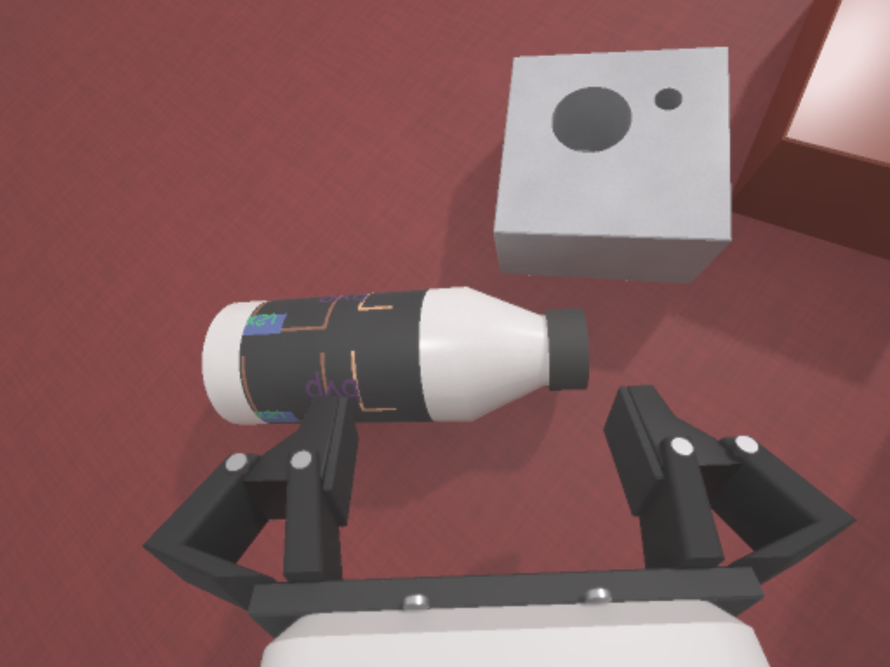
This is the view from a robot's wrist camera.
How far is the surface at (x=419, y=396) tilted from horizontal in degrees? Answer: 46°
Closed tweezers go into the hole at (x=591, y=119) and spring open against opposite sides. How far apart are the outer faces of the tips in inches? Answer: 1.2 inches
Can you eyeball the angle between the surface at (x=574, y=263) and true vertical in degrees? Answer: 0°
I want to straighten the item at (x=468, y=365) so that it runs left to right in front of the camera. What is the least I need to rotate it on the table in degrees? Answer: 0°
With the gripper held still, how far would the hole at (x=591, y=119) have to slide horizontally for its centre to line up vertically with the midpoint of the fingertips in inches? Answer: 4.7 inches
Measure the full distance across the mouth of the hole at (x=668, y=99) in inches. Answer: 0.4 inches
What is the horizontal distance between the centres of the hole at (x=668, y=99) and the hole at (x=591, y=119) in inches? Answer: 1.1 inches
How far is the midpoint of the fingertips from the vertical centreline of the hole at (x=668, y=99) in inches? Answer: 5.3 inches
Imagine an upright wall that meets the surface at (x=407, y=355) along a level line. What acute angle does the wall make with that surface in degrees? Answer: 79°
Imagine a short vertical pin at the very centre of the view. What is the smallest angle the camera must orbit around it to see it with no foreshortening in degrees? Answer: 72°
